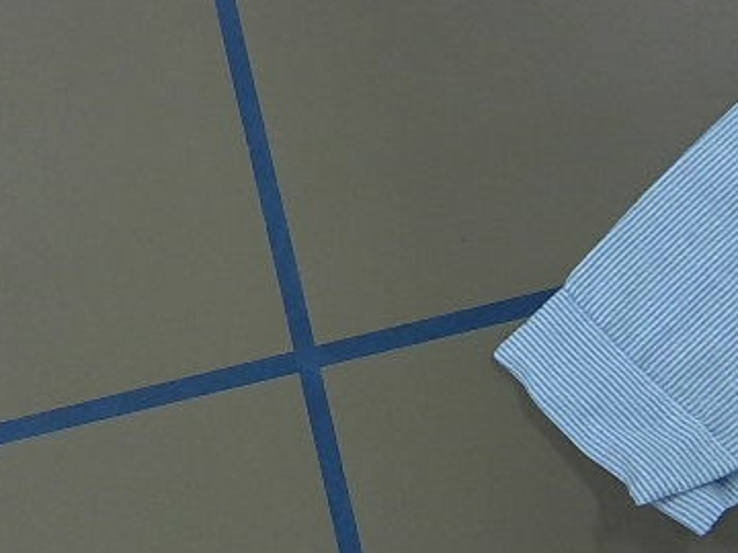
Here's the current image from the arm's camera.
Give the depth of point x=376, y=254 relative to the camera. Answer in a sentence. Point x=376, y=254 is at a depth of 43.8 cm.
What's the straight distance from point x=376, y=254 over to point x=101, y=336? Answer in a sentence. The 3D distance between point x=376, y=254 and point x=101, y=336 comes to 13.3 cm.
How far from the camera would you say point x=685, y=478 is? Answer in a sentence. Point x=685, y=478 sits 40.5 cm from the camera.
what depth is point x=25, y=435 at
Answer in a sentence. Point x=25, y=435 has a depth from the camera of 43.6 cm.
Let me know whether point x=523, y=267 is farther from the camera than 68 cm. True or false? false
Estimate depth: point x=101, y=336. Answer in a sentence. Point x=101, y=336 has a depth from the camera of 44.0 cm.
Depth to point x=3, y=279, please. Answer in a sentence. In this image, the depth of point x=3, y=279 is roughly 44.6 cm.
